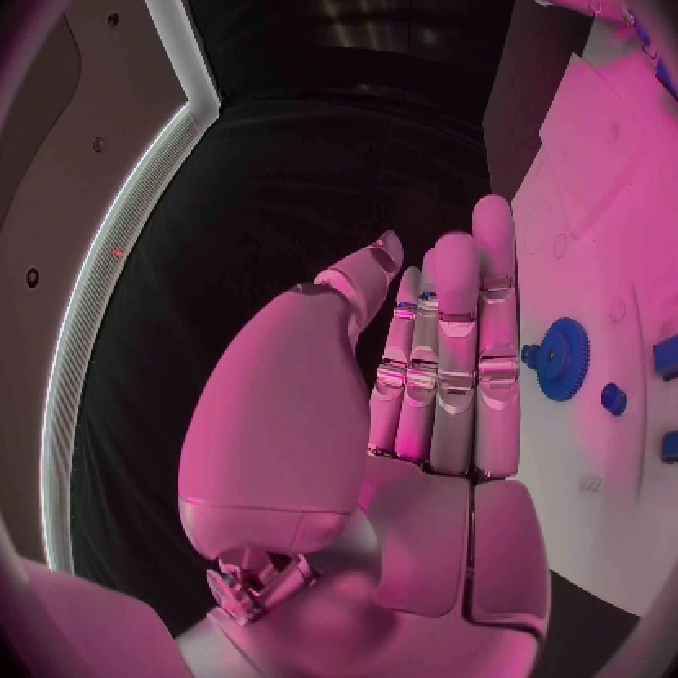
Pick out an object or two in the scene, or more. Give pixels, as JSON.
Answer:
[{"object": "gear", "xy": [564, 358]}]

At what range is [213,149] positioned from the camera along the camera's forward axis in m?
1.057

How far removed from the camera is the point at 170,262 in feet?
2.975

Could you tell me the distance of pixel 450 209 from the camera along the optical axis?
70.5 cm

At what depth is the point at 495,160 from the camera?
36.0 centimetres

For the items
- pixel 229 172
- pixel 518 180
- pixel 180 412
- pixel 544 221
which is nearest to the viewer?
pixel 544 221

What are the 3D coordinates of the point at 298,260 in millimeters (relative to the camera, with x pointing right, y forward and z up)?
(-145, 761, 219)

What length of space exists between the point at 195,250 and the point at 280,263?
1.562 feet

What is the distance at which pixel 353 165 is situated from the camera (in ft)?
2.672

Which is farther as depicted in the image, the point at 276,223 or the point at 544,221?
the point at 276,223

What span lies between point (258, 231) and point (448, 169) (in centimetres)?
80.2

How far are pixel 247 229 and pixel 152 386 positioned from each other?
2.244ft

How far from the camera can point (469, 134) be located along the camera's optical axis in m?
0.780

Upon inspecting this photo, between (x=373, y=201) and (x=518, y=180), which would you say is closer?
(x=518, y=180)

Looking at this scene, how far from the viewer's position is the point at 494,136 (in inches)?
14.44

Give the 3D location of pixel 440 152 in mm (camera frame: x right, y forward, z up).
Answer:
(431, 772, 643)

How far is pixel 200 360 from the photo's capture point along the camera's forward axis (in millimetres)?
756

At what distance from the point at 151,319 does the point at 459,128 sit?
1.661 meters
